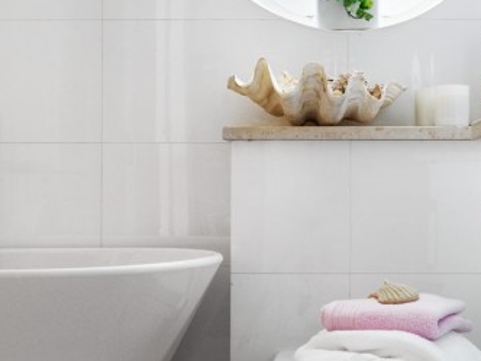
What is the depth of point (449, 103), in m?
2.25
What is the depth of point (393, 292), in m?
1.94
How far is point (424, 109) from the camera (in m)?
2.29
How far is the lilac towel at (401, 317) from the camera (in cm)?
188.5
